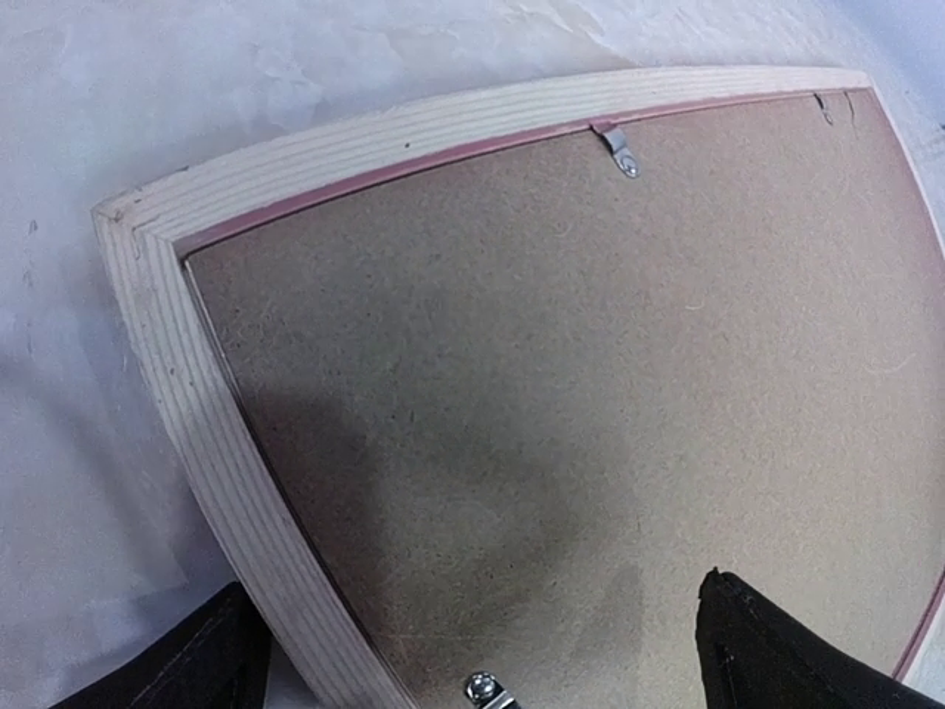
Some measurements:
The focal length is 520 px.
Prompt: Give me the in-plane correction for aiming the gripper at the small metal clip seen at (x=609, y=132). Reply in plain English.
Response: It needs 4.1 cm right and 8.4 cm up.

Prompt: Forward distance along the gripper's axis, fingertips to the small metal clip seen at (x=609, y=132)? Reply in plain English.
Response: 10.1 cm along the approach axis.

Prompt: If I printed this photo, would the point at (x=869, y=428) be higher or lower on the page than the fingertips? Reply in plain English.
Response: The point at (x=869, y=428) is higher in the photo.

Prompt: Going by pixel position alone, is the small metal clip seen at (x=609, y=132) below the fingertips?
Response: No.

